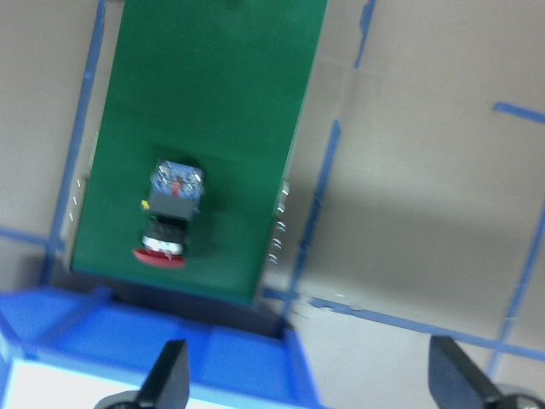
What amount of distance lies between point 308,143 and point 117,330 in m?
0.258

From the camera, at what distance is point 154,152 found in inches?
13.03

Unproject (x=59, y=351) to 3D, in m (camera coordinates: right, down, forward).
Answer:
(-0.161, 0.108, 0.293)

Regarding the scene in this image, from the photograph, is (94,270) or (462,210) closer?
(94,270)

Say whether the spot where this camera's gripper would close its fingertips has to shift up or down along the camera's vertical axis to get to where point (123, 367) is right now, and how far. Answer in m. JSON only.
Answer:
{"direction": "down", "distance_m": 0.063}

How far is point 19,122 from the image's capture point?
1.273 ft

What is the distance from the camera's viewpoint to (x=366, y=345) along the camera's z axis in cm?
44.9

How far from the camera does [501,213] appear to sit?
1.451 ft

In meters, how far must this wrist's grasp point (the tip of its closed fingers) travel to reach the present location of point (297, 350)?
0.256

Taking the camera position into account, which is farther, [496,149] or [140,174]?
[496,149]

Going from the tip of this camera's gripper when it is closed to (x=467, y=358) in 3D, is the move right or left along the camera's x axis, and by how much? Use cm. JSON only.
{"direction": "right", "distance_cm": 4.9}

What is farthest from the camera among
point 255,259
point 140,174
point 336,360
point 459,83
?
point 336,360

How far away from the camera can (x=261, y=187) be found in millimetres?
344

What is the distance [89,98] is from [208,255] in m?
0.200

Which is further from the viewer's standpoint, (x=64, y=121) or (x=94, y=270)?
(x=64, y=121)

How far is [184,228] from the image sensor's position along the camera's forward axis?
1.117ft

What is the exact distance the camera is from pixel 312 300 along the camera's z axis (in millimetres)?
437

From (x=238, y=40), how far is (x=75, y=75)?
177mm

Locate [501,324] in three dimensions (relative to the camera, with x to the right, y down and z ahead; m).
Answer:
(0.265, 0.138, 0.460)

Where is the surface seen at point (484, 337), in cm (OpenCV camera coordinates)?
(24.4, 15.4, 46.0)

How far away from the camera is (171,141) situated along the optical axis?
13.03 inches

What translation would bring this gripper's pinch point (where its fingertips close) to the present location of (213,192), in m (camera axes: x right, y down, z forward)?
(-0.065, -0.069, 0.178)

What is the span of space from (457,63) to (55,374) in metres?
0.520

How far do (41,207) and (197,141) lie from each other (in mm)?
193

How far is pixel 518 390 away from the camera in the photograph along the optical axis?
47.1 centimetres

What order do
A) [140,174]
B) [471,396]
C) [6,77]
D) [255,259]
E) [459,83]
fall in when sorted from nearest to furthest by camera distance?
[471,396], [140,174], [255,259], [6,77], [459,83]

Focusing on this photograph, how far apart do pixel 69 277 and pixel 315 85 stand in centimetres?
32.3
